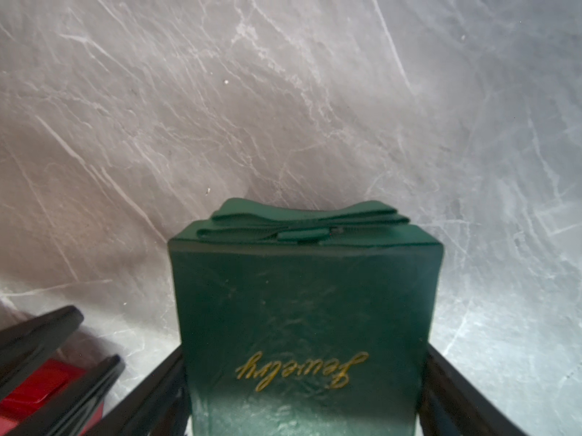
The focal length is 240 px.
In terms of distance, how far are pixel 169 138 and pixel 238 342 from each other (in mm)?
103

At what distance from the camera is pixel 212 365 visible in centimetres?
8.2

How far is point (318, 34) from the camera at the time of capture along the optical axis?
0.115m

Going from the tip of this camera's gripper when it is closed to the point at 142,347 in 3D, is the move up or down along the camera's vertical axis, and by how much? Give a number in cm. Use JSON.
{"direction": "down", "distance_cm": 2.6}

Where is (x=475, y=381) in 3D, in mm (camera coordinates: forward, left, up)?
(141, -110, -91)

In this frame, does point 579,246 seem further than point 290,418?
Yes

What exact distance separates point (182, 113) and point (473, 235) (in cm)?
16.5

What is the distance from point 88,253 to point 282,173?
122mm

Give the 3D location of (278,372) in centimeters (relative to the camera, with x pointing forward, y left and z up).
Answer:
(8.2, 0.4, -4.7)

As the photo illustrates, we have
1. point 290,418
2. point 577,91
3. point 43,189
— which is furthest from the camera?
point 43,189

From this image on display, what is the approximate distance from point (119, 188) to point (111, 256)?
3.8 cm

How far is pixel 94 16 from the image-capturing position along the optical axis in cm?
12.4

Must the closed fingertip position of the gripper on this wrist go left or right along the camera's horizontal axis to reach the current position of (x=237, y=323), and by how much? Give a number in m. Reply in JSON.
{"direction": "left", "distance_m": 0.023}

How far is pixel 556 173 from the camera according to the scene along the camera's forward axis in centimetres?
11.6

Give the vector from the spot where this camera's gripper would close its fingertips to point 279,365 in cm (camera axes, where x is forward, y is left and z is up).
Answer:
(-1.4, 1.0, 0.4)

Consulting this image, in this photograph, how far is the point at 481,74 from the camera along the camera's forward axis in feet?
0.364

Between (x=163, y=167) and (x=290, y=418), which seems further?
(x=163, y=167)

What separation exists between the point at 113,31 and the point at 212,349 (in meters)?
0.147

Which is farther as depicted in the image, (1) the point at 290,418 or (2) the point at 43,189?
(2) the point at 43,189

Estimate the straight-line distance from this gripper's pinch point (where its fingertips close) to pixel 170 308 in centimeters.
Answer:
9.5

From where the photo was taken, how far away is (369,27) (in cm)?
11.2

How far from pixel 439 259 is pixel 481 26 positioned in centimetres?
11.1

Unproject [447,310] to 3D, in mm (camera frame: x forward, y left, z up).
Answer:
(134, -89, -49)

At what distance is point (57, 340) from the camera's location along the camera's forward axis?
110 mm

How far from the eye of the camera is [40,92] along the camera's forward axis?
134 millimetres

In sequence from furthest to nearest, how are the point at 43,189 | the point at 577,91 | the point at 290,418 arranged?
the point at 43,189, the point at 577,91, the point at 290,418

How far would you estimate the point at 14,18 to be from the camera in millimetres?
128
